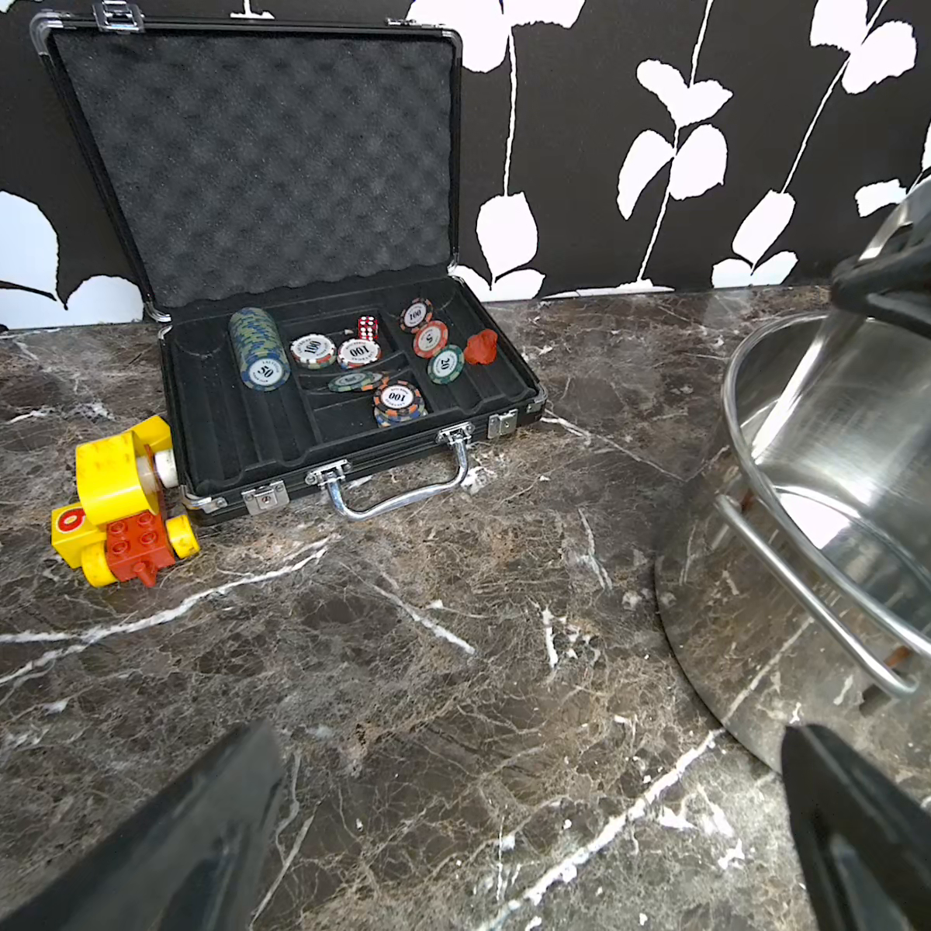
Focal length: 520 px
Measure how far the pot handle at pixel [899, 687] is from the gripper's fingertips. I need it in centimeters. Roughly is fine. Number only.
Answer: 20
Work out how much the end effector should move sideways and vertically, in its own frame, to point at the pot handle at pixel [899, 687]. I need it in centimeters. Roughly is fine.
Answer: right 15, down 9
